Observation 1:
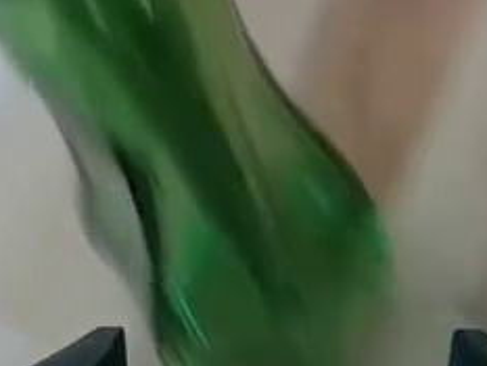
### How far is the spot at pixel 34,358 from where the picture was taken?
16.8 cm

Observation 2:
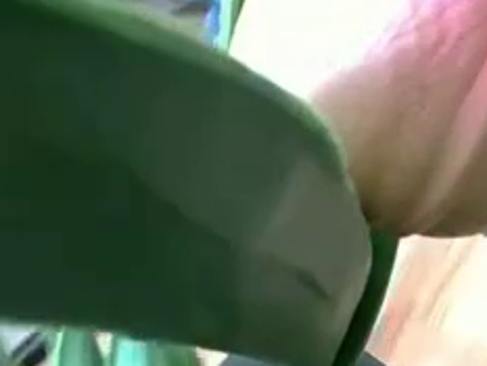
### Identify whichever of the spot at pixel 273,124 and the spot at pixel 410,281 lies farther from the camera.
The spot at pixel 410,281

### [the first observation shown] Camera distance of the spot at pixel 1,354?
17.0 cm

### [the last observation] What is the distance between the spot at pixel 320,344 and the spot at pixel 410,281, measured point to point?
56.8 cm

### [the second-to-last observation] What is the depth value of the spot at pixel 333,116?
18.1 cm

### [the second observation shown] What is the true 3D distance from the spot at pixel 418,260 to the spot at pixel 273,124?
61.8 cm

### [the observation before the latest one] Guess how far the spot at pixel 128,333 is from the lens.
16.6 cm

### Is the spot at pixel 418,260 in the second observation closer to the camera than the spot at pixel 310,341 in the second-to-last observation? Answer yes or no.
No

